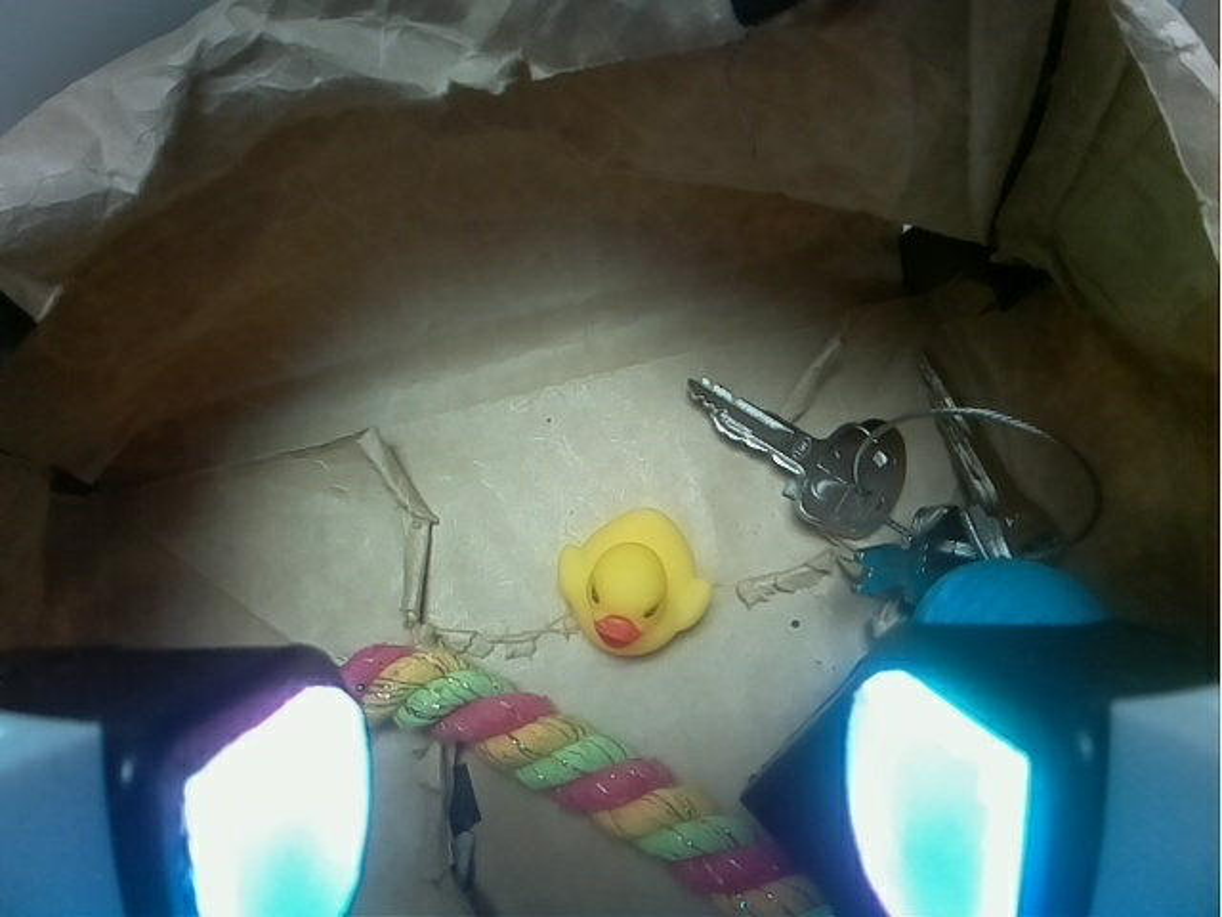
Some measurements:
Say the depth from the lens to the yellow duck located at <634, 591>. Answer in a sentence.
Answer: The yellow duck located at <634, 591> lies at roughly 13.4 centimetres from the camera.
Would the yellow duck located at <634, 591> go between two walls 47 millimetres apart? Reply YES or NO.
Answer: YES
